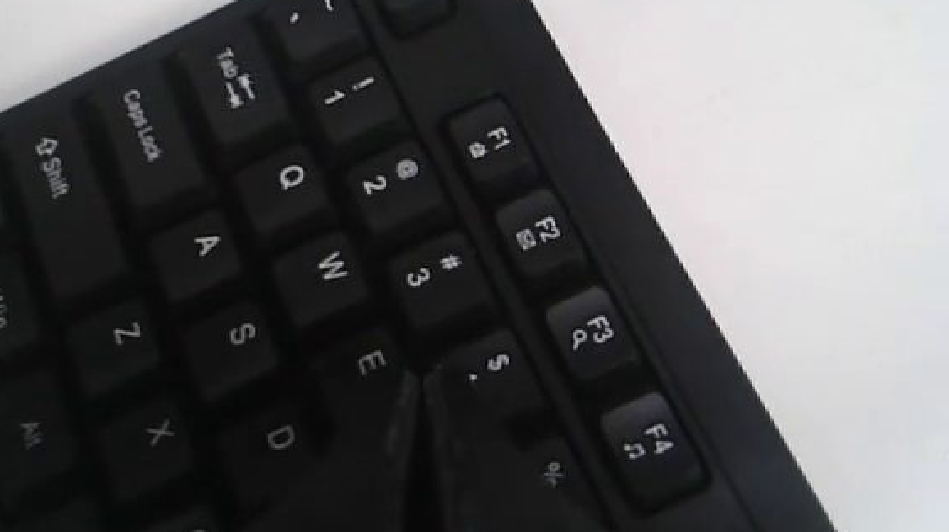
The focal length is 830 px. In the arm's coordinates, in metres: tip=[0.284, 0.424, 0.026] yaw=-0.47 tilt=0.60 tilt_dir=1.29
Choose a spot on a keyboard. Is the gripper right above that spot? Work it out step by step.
Keyboard: pixel (351, 180)
Spot straight below the gripper: (430, 469)
Error right in the picture ~ -0.015 m
Error up in the picture ~ 0.052 m
Picture right, in the arm's axes = (cos(yaw), sin(yaw)) = (cos(-0.47), sin(-0.47)) = (0.892, -0.453)
Picture up, in the arm's axes = (-sin(yaw), cos(yaw)) = (0.453, 0.892)
Move = error right * picture right + error up * picture up = -0.015 * (0.892, -0.453) + 0.052 * (0.453, 0.892) = (0.010, 0.053) m
Goal = tip + move = (0.284, 0.424) + (0.010, 0.053) = (0.294, 0.477) m
Distance to move = sqrt(0.010**2 + 0.053**2) = 0.054 m
Lined up (within 0.02 m)? 0.054 >= 0.02, so no
